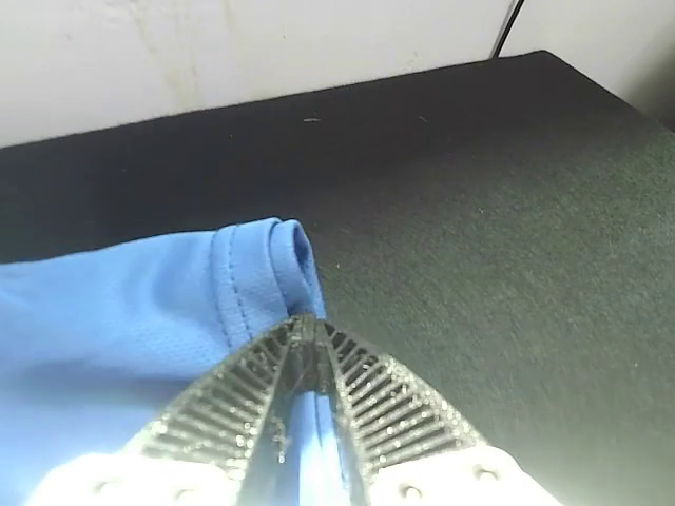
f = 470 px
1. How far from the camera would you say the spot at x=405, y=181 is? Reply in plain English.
The depth is 23.5 centimetres.
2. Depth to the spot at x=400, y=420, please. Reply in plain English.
The depth is 9.1 centimetres.
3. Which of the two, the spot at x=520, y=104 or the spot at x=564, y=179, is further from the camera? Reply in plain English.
The spot at x=520, y=104 is the more distant one.
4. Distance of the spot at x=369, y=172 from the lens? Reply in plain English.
Maybe 23.7 centimetres.
